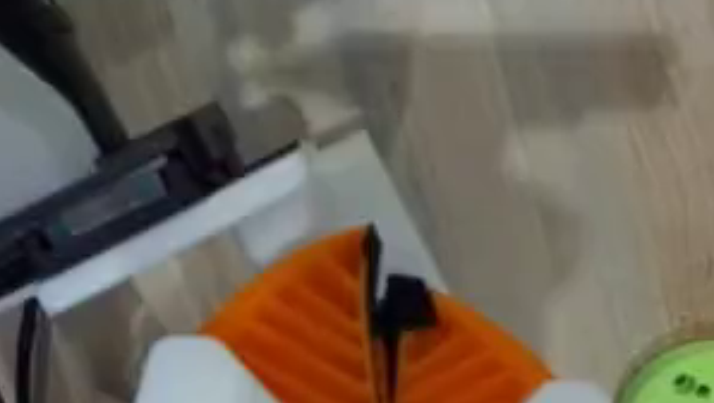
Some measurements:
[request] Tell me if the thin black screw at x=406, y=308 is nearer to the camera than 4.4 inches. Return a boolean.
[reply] False
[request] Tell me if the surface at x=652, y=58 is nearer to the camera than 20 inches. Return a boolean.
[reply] True
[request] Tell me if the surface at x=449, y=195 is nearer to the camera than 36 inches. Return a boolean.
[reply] True
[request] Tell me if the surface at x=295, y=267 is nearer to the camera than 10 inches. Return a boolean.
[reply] True
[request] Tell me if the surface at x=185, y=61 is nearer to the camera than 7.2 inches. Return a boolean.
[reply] False
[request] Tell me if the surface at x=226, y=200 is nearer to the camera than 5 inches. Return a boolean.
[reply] False
